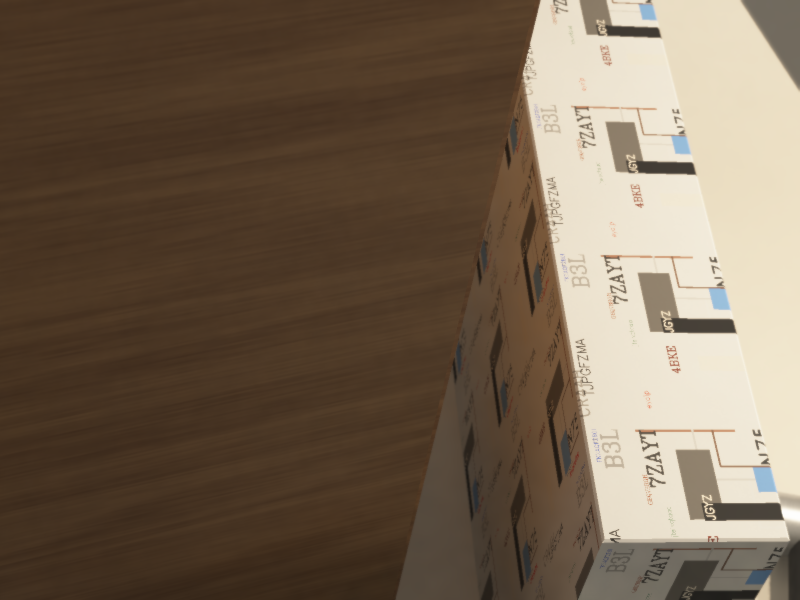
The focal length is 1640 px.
From the camera's point of view, which is nearer: the spot at x=108, y=166 or the spot at x=783, y=61? Answer: the spot at x=108, y=166
What's the camera depth reading for the spot at x=166, y=370? Roughly is fine. Answer: 406 mm
need distance the spot at x=783, y=61 to the spot at x=141, y=558
Roughly is fine. Answer: 1680 mm
Tell me how far into the scene the spot at x=141, y=558 sits, measured from the camera. Roughly is fine. Answer: 474 mm
